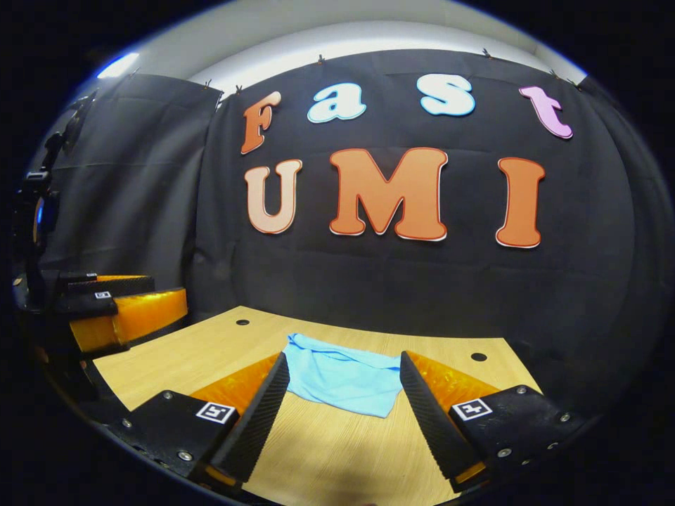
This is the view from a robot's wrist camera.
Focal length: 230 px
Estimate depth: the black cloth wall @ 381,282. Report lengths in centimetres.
68.2 centimetres, roughly.

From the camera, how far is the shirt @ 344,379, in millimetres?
Somewhere near 460 millimetres.

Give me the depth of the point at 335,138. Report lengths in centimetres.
Close to 65.6 centimetres.

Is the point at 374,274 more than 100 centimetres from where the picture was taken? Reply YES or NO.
NO.

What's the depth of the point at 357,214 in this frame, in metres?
Maybe 0.665 metres.

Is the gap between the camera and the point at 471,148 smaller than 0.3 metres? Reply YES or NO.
NO.

